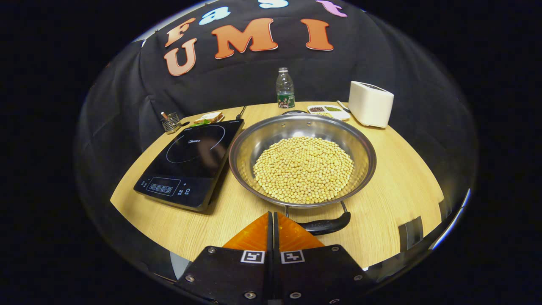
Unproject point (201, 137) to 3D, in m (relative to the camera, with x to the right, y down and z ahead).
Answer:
(-0.195, -0.059, 0.337)

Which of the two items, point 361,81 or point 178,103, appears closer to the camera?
point 361,81

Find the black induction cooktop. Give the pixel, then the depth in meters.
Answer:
[190,156], 0.261 meters

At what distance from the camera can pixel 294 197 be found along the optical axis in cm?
19.8

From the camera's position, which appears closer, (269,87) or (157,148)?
(157,148)

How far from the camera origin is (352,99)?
1.455ft

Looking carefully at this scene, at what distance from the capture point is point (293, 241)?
8.4 centimetres

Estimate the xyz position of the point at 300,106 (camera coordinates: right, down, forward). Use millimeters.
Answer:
(141, -273, 605)

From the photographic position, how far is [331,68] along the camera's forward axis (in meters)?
0.560

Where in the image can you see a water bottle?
(284,89)

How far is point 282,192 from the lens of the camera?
208 mm

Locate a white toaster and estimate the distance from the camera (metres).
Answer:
[370, 103], 0.323 metres

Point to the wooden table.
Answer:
[398,190]

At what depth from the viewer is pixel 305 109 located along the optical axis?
1.840 ft

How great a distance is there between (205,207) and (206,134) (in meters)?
0.252

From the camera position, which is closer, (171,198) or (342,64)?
(171,198)

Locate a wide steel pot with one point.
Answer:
(362, 145)

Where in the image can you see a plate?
(221, 119)

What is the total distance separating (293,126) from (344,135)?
0.397ft

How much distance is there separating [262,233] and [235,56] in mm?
824

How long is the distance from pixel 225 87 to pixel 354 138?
736 mm

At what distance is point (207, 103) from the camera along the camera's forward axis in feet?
2.415

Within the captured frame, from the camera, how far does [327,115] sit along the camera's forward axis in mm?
452
